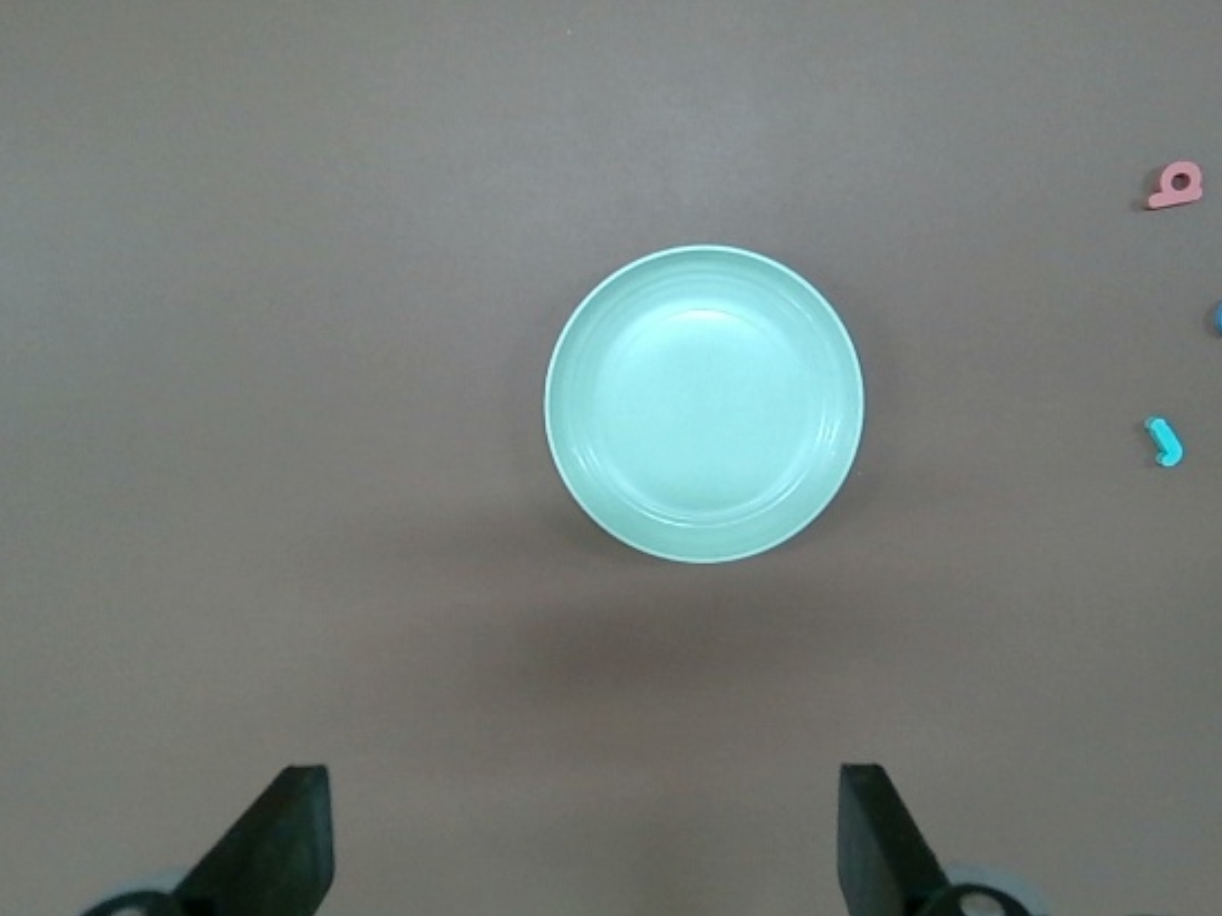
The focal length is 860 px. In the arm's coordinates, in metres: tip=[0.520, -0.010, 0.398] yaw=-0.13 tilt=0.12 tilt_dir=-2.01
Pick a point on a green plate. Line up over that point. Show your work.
Green plate: at (706, 409)
Spot straight below the gripper: (647, 430)
Offset right in the picture ≈ 0.038 m
Offset up in the picture ≈ 0.013 m
Picture right, in the arm's axes = (cos(yaw), sin(yaw)) = (cos(-0.13), sin(-0.13)) = (0.992, -0.130)
Picture up, in the arm's axes = (-sin(yaw), cos(yaw)) = (0.130, 0.992)
Move = offset right × picture right + offset up × picture up = 0.038 × (0.992, -0.130) + 0.013 × (0.130, 0.992) = (0.039, 0.008) m
Target = tip + move = (0.520, -0.010) + (0.039, 0.008) = (0.559, -0.002) m
Length of the move = √(0.039² + 0.008²) = 0.040 m
Already lined up (within 0.02 m)? 0.040 ≥ 0.02, so no
